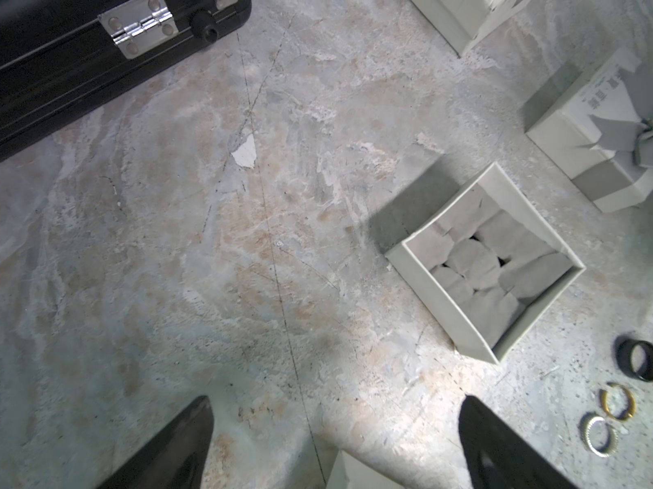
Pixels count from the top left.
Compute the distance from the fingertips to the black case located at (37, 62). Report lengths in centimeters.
20.1 centimetres
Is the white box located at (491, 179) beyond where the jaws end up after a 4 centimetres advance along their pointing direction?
Yes
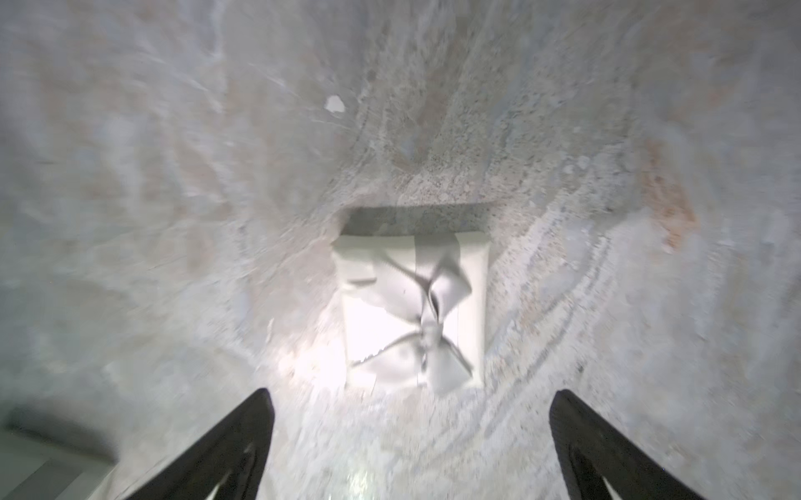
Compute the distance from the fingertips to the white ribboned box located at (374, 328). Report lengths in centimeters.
4.7 centimetres
